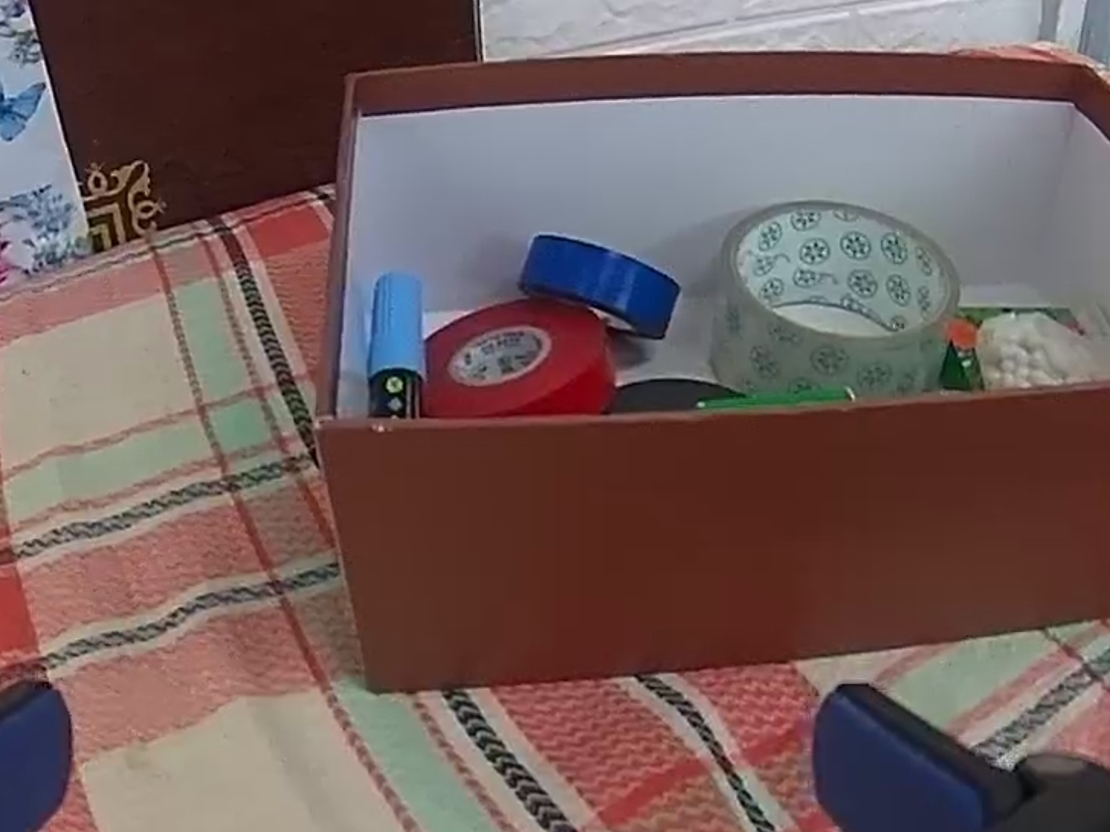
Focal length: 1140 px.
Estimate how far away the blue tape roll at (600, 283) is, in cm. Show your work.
True span ~ 5.4 cm
Edge pixels: (526, 255), (673, 310)
Span in the image = sqrt((673 - 526)**2 + (310 - 255)**2) = 157 px
Distance = focal length * true span / span in the image = 1140 * 5.4 / 157 = 39.2 cm
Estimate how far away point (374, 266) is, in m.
0.37
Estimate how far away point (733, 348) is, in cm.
37.2
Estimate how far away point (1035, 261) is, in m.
0.41
